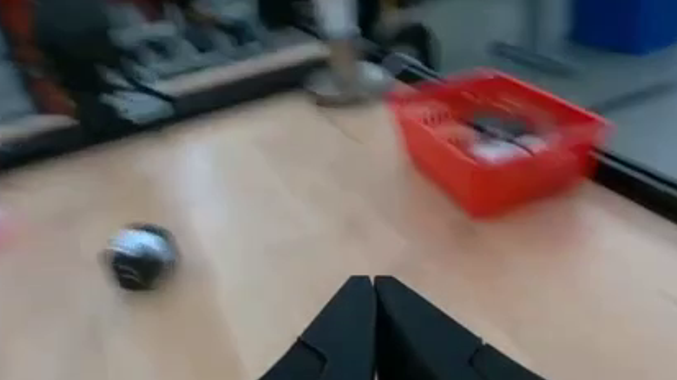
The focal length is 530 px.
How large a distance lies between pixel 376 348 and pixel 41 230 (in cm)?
47.2

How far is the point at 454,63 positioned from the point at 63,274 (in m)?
2.846

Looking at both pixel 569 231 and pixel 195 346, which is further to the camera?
pixel 569 231

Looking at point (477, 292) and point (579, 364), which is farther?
point (477, 292)

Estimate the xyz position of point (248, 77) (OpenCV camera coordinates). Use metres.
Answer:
(-0.121, -0.150, 0.708)

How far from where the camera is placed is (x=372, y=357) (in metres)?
0.071

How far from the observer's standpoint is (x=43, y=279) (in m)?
0.401

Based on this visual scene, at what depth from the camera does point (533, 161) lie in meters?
0.378

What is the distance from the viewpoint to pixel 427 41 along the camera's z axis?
2.384 feet

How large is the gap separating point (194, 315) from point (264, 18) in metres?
2.058

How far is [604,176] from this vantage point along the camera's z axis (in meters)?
0.412

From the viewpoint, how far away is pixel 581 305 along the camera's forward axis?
0.310 metres

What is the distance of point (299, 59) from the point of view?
29.40 inches

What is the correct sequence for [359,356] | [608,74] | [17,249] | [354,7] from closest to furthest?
[359,356]
[17,249]
[354,7]
[608,74]

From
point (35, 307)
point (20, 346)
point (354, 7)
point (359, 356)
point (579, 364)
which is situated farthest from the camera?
point (354, 7)

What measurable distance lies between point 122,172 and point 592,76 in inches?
107.66

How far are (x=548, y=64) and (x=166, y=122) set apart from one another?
263.9 centimetres

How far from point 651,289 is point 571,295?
4.6cm

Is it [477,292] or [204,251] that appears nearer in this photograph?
[477,292]

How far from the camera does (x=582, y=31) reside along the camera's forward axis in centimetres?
311.1

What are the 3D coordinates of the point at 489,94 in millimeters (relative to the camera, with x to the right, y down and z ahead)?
(138, -88, 495)

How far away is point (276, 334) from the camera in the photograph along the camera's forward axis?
0.320 metres

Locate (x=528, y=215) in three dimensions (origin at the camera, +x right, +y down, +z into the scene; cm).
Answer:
(13.9, 1.9, 39.3)
